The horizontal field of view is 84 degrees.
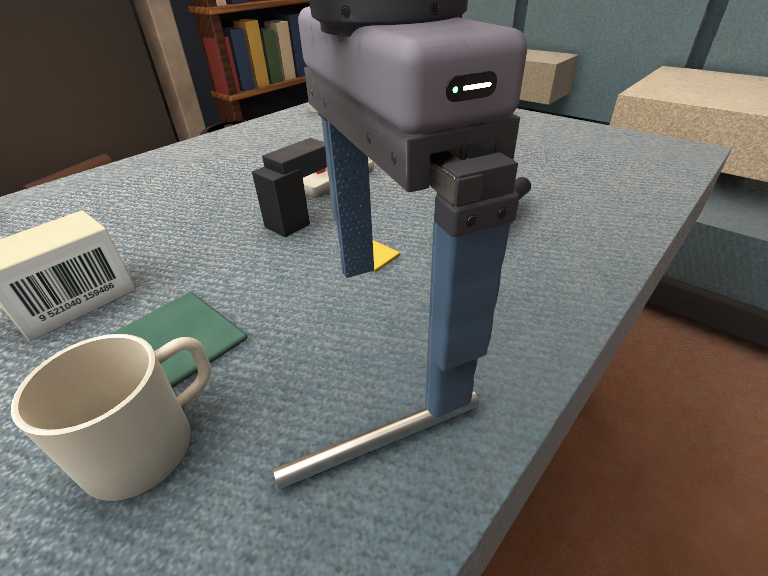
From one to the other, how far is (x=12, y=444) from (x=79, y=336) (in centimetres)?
13.3

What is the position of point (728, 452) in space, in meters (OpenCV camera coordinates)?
(0.925, 0.442, 1.150)

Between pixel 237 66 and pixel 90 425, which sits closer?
pixel 90 425

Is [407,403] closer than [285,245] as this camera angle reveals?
Yes

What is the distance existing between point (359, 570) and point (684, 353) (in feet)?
5.014

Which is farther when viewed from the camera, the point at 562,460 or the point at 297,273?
the point at 562,460

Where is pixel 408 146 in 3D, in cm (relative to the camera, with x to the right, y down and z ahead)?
(0.8, -4.8, 14.4)

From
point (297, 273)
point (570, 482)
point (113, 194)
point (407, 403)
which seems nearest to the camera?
point (407, 403)

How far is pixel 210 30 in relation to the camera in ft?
7.899

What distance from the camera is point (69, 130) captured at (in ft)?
6.935

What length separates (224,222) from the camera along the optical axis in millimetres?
668

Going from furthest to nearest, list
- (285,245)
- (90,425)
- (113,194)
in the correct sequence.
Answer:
(113,194), (285,245), (90,425)

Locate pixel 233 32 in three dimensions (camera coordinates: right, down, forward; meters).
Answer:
(-0.871, -1.479, 2.478)

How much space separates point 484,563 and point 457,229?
36.1 cm

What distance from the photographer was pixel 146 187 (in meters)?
0.779

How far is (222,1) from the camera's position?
2368 millimetres

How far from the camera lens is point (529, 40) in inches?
79.11

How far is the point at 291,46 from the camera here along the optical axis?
281.6cm

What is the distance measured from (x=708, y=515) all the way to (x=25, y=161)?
9.556 feet

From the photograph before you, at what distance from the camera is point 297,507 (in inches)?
12.68

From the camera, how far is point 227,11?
2.385 meters

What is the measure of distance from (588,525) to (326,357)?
93.5cm

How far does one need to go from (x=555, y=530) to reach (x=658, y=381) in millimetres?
627
